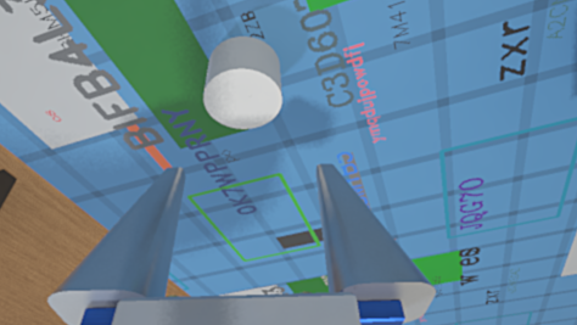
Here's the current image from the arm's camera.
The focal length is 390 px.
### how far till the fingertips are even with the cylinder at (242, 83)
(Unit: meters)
0.043 m

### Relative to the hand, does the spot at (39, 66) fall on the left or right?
Left

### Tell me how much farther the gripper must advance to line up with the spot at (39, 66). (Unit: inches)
2.7 in

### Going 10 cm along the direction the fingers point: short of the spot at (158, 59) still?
No

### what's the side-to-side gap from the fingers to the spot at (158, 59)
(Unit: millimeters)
Left: 49 mm

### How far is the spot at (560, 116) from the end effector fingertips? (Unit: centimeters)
20.4 cm

